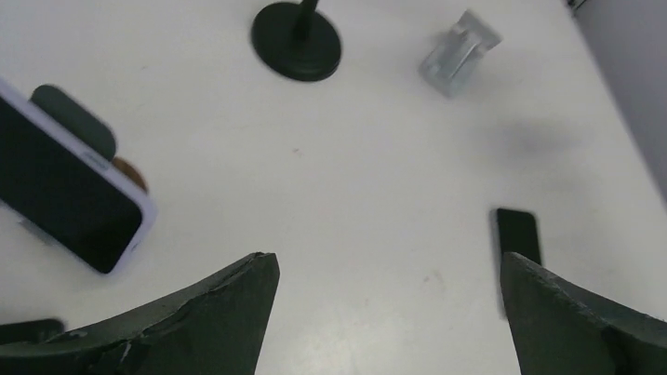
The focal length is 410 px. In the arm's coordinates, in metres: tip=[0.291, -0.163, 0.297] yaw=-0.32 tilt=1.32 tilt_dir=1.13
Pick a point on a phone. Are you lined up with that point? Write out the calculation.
Phone: at (58, 183)
Where the gripper would land, going straight down: (264, 339)
Offset right in the picture ≈ -0.164 m
Offset up in the picture ≈ 0.085 m
Picture right, in the arm's axes = (cos(yaw), sin(yaw)) = (cos(-0.32), sin(-0.32)) = (0.949, -0.315)
Picture up, in the arm's axes = (-sin(yaw), cos(yaw)) = (0.315, 0.949)
Move = offset right · picture right + offset up · picture up = -0.164 · (0.949, -0.315) + 0.085 · (0.315, 0.949) = (-0.129, 0.132) m
Goal = tip + move = (0.291, -0.163) + (-0.129, 0.132) = (0.162, -0.031) m
Distance to move = √((-0.129)² + 0.132²) = 0.185 m
Lined up (within 0.02 m)? 0.185 ≥ 0.02, so no
